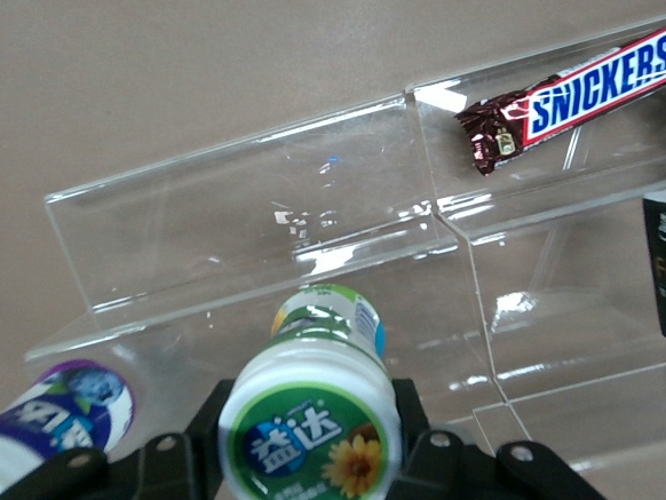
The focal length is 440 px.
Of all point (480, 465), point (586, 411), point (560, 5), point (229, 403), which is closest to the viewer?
point (480, 465)

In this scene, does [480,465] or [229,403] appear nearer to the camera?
[480,465]

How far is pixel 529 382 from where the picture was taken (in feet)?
1.039

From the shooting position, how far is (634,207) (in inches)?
11.42

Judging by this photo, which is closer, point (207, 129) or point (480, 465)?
point (480, 465)

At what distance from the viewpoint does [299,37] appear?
281 millimetres

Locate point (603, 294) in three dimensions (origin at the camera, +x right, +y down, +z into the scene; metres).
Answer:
(0.190, 0.031, 0.303)

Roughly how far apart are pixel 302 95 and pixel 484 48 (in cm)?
12.1

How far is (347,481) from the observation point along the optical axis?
0.126 m

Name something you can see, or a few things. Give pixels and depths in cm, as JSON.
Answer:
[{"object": "gum", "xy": [315, 433], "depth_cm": 12.3}]

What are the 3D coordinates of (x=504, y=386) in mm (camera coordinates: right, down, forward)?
(125, 99, 318)

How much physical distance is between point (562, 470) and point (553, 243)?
0.236m

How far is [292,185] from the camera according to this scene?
0.298 m

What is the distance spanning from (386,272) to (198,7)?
0.212 metres

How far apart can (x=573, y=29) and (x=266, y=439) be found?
29.9 cm

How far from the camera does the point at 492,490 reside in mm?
94

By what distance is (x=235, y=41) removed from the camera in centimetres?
28.3

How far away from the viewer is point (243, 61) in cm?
28.5
